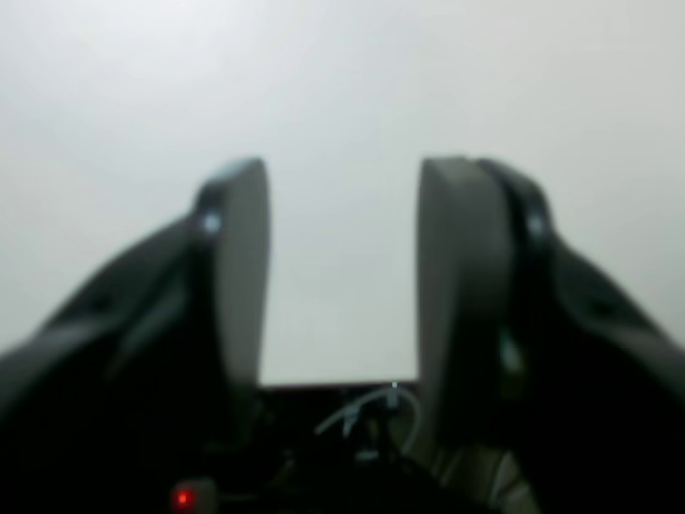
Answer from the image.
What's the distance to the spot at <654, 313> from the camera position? I'd estimate 8.6 inches.
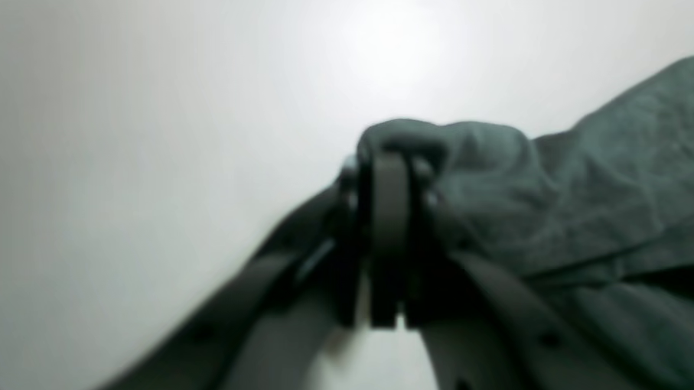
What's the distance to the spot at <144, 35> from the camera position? I'd estimate 5.6 inches.
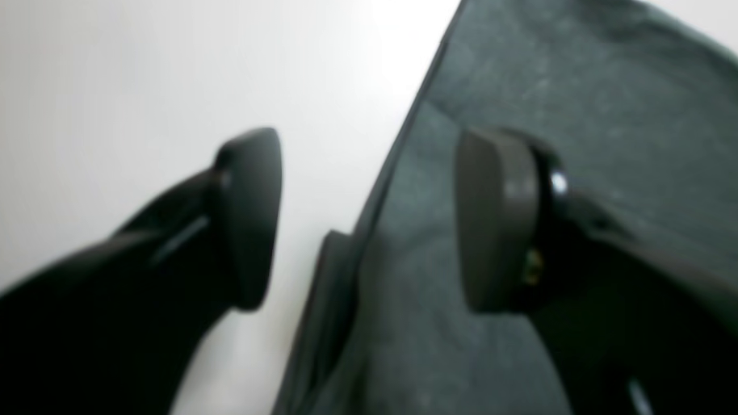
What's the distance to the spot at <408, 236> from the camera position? I'd estimate 6.8 inches.
